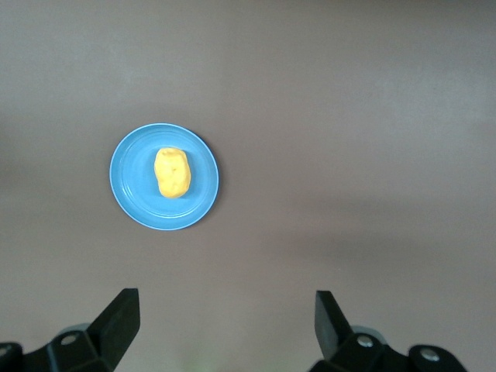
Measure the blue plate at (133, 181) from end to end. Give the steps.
Real span ≈ 19.8 cm
Edges: (124, 137), (203, 216)
Span in the image = √((203 - 124)² + (216 - 137)²) = 112 px
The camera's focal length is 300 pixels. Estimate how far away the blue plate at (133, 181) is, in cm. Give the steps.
Depth = focal length × real span / span in the image = 300 × 19.8 / 112 = 53.0 cm
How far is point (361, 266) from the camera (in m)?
0.61
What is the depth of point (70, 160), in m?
0.56
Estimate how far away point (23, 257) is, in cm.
59.9
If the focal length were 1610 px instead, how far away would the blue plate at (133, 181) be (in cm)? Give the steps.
Depth = focal length × real span / span in the image = 1610 × 19.8 / 112 = 284.6 cm
